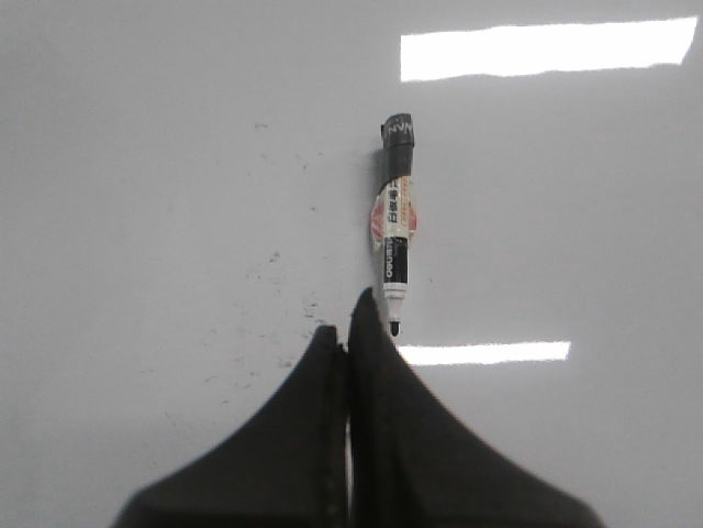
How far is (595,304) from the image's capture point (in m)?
0.341

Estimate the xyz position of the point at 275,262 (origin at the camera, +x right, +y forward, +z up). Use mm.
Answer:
(-50, 347, -15)

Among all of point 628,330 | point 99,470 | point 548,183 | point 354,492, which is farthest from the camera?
point 548,183

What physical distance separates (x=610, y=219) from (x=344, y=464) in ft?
1.071

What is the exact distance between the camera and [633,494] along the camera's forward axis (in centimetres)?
31.3

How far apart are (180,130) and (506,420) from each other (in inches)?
11.10

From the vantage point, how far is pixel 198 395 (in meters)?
0.326

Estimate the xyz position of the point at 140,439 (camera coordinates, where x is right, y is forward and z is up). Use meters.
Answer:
(-0.125, 0.320, -0.118)

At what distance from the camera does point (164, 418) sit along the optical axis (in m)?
0.323

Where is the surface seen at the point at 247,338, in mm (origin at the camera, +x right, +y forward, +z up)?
(-65, 335, -61)

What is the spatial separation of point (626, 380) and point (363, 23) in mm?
295

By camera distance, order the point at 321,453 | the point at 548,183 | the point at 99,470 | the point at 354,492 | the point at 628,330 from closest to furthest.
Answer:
the point at 321,453 < the point at 354,492 < the point at 99,470 < the point at 628,330 < the point at 548,183

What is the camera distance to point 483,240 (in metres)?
0.351

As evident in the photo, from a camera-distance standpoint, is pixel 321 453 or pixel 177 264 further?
pixel 177 264

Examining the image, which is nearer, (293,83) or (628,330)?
(628,330)

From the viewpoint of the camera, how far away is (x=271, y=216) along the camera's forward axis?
0.355 meters

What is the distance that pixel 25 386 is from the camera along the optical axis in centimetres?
32.8

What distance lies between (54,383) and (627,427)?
1.129 feet

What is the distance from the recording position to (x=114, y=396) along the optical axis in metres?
0.326

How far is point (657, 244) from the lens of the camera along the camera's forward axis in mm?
350

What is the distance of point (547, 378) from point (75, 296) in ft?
0.975

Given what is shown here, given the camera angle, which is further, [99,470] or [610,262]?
[610,262]

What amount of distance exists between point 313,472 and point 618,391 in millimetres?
317
